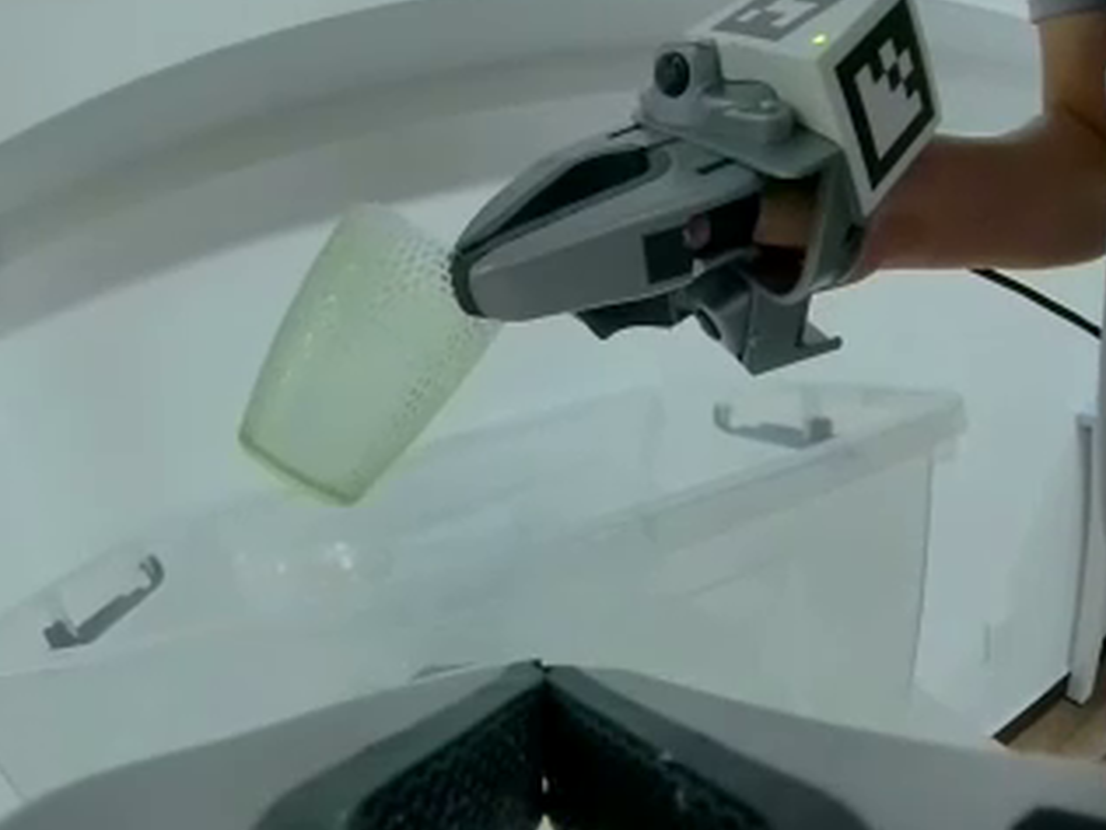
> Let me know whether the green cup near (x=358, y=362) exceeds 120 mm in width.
No
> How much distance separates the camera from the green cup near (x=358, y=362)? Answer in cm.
18.5 cm or so.
